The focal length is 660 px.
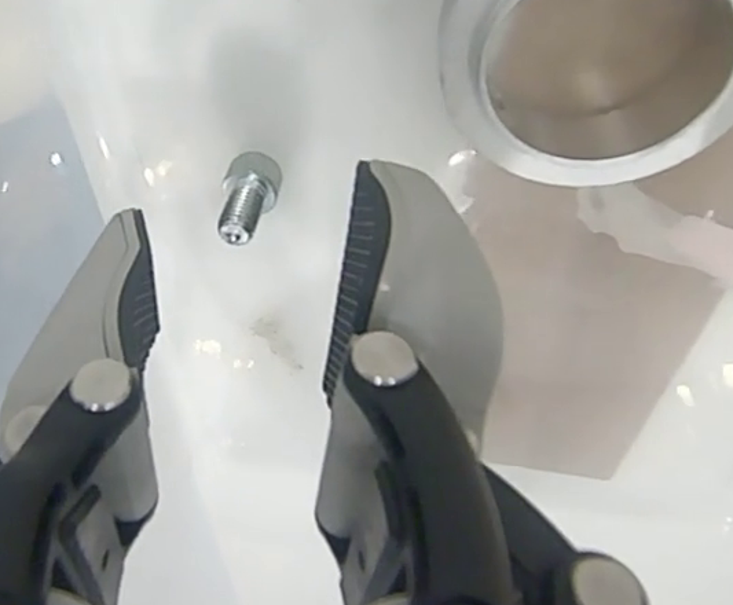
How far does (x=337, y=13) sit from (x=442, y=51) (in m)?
0.021

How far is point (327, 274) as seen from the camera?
0.167m

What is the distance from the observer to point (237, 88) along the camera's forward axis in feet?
0.426

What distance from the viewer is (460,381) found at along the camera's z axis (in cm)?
9.8

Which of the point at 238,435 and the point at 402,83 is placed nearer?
the point at 402,83

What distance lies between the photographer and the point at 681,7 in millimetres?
117

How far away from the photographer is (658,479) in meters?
0.222

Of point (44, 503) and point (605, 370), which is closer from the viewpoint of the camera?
point (44, 503)

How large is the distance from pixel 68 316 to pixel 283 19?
0.224 feet

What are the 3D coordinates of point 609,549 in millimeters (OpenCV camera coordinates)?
(80, 81, 254)

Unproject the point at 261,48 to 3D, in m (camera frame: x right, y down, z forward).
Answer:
(-0.018, -0.050, 0.123)

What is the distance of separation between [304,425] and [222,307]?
5.7 cm

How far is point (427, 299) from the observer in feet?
0.335

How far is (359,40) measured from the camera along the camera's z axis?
0.403 ft

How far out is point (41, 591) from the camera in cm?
6.3

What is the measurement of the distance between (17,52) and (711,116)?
0.412 ft

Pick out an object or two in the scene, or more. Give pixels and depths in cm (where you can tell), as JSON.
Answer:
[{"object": "small silver bolt", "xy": [241, 195], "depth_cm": 13.8}, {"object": "silver metal ring", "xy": [614, 44]}]
